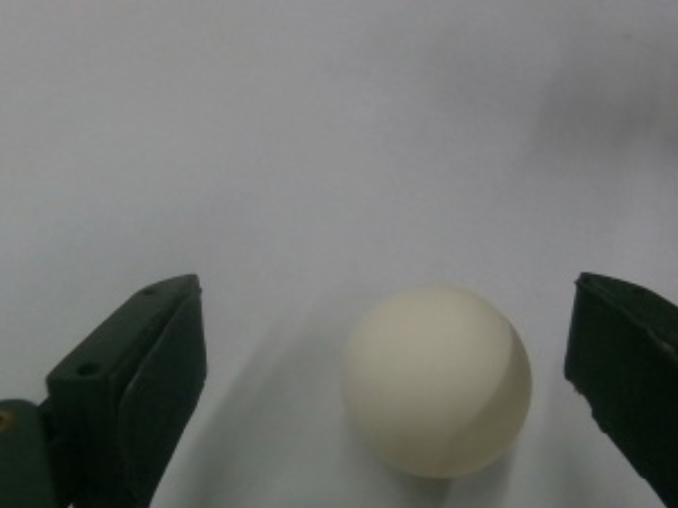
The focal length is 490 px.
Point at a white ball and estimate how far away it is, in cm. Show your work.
Position in the image: (438, 377)
Opposite edges: (437, 286), (437, 477)
Size in the image = 477 − 286 = 191 px
True size ≈ 4.0 cm
Depth = focal length × true size / size in the image = 490 × 4.0 / 191 = 10.3 cm
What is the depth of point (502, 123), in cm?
21.0
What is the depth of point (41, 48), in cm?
20.7
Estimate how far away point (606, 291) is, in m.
0.09
